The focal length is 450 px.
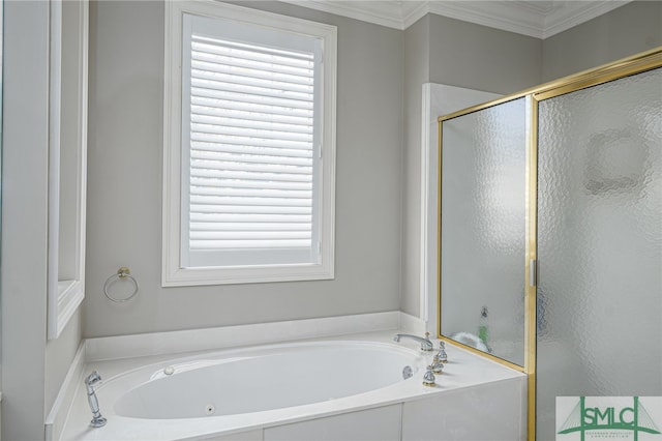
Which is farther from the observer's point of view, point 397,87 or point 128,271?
point 397,87

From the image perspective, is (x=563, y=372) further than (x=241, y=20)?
No

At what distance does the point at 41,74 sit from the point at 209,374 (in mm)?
1481

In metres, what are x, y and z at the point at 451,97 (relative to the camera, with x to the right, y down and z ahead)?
(0.70, -0.71, 2.63)

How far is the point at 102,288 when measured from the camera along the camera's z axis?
7.05 ft

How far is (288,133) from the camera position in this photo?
252 cm

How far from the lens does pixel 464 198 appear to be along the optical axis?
7.93 feet

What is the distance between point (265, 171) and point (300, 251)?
0.49m

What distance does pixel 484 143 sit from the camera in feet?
7.53

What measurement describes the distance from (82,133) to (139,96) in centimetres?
45

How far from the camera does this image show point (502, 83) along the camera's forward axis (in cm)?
280

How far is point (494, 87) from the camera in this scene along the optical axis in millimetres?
2771

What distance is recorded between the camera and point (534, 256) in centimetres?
200

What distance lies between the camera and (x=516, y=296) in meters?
2.10

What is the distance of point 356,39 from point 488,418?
213 centimetres

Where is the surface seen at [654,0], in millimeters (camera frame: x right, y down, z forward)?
(1649, -1121, 2314)

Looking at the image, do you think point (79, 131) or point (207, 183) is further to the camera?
point (207, 183)

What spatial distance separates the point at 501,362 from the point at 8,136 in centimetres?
213

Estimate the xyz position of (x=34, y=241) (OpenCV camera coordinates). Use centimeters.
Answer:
(-82, 6, 126)

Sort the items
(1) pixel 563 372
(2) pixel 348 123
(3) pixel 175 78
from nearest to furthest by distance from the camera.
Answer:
1. (1) pixel 563 372
2. (3) pixel 175 78
3. (2) pixel 348 123

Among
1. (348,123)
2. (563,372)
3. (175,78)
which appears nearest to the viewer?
(563,372)

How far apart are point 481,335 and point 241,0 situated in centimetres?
214

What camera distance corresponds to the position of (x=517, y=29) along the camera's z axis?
9.29 feet
